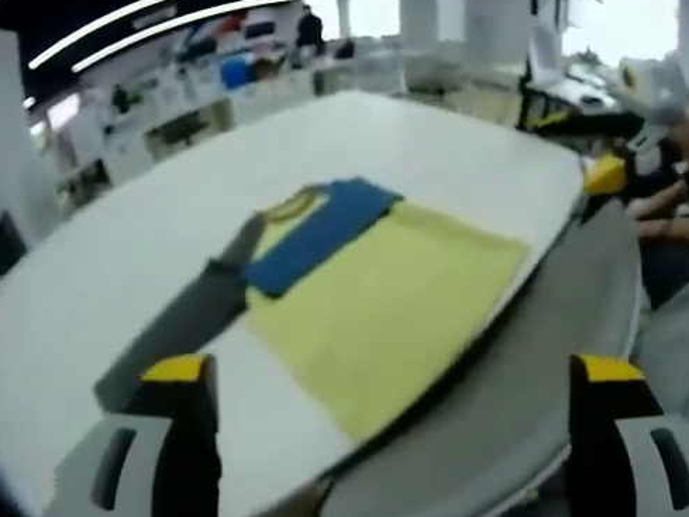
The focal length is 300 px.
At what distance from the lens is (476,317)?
0.344 metres

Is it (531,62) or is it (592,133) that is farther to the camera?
(531,62)

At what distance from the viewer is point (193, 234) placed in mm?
576

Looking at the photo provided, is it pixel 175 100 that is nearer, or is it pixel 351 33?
pixel 175 100

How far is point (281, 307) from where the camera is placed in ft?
1.327

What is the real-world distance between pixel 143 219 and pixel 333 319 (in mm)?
634

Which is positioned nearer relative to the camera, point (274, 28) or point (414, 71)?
point (414, 71)

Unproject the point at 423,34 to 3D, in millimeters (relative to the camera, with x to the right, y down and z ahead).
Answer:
(1065, -3351, 3462)

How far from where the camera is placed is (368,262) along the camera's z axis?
0.443 metres

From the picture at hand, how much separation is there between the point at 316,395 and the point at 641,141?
1.415 ft

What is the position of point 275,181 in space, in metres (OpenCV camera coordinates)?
(-0.169, -0.181, 0.690)

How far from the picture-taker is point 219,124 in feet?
8.968

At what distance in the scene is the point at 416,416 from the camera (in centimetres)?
29.0

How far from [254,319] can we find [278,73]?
263.9 cm

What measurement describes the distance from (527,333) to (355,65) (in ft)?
8.284

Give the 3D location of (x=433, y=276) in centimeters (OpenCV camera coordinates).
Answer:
(12.2, 2.6, 40.4)

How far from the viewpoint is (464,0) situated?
304.6 cm

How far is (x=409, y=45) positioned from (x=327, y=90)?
7.409ft

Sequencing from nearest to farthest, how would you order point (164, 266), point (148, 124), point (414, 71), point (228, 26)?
point (164, 266) → point (148, 124) → point (414, 71) → point (228, 26)

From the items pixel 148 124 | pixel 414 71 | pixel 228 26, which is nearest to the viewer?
pixel 148 124

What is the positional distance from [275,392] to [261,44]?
6188mm

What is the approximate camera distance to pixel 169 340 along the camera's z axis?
0.383m

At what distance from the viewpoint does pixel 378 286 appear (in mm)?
407
